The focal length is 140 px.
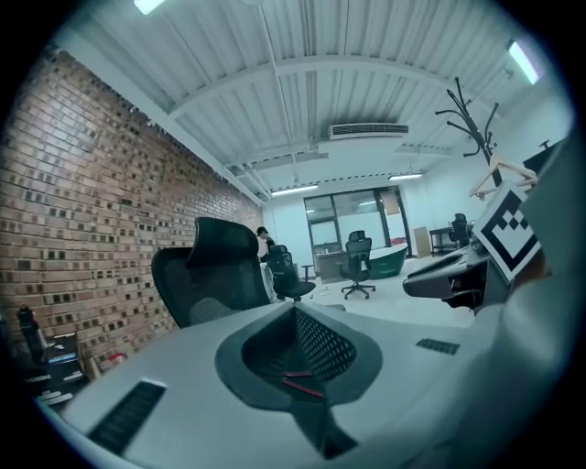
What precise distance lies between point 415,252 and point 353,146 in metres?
6.525

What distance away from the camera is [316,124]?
3085mm

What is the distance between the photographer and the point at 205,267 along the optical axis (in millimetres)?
645

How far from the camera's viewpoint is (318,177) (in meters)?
6.138

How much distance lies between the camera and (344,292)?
404.5 cm

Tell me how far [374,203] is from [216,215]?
7.529 metres

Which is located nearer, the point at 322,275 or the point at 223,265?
the point at 223,265

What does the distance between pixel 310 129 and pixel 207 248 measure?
154.92 inches

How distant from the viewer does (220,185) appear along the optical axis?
3.489 metres

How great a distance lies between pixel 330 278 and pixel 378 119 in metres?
5.638

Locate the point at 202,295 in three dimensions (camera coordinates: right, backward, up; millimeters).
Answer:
(-448, -572, -318)

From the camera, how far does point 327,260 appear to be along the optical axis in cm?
541.9

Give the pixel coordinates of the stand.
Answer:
[471,119]

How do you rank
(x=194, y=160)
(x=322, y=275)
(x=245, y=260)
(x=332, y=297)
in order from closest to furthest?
(x=245, y=260), (x=194, y=160), (x=332, y=297), (x=322, y=275)

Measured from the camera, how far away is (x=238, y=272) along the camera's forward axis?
0.861 metres

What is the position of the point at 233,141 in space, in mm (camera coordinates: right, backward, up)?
(-1662, -3215, 2400)

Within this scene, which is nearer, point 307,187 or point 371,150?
point 371,150

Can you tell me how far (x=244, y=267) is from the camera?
3.046 ft
